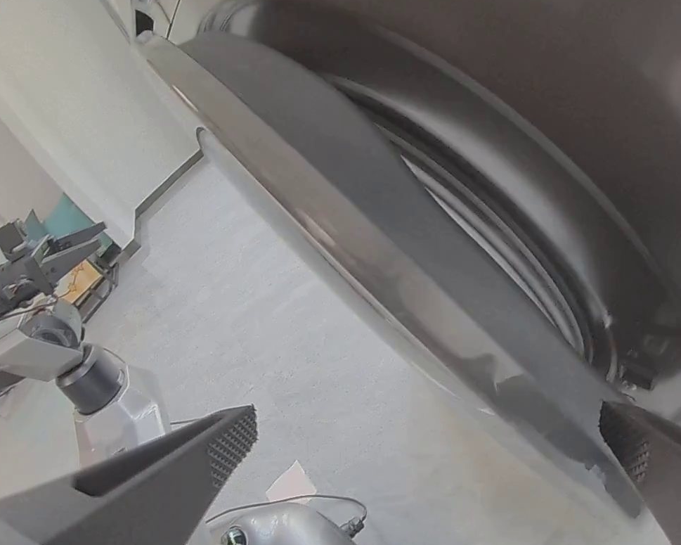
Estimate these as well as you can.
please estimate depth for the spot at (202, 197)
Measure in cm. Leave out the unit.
264.8
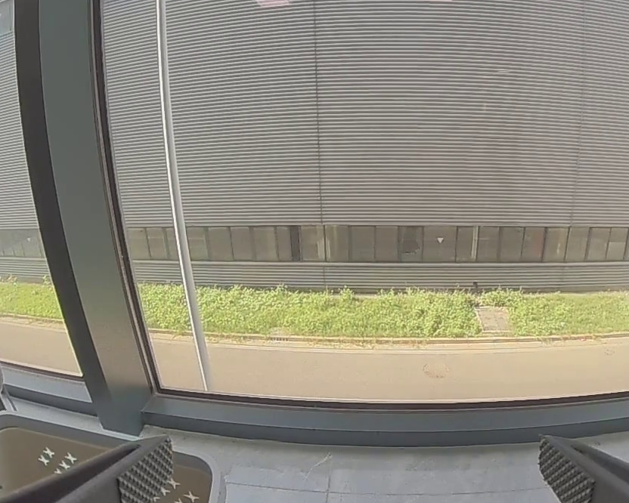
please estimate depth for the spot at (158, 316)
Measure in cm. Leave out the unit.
88.6
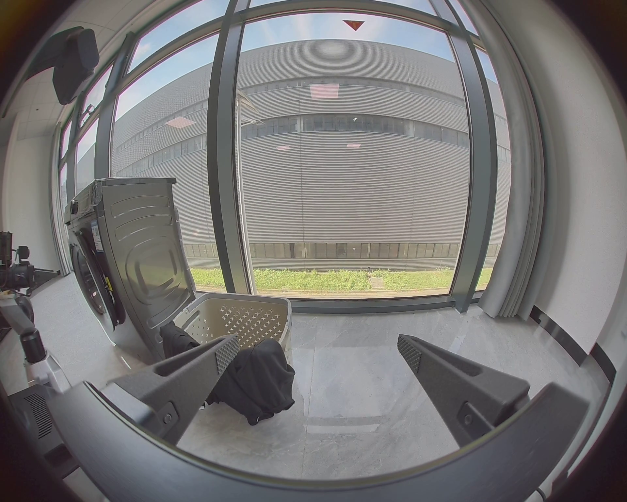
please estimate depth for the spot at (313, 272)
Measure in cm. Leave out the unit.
103.0
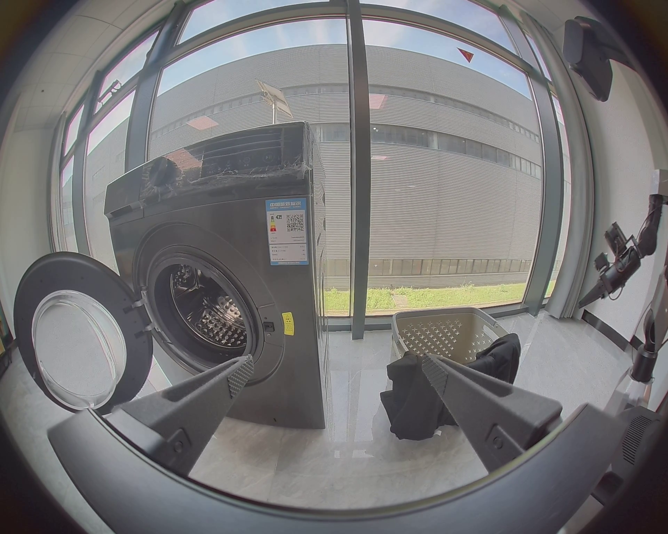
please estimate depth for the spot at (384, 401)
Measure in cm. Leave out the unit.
47.9
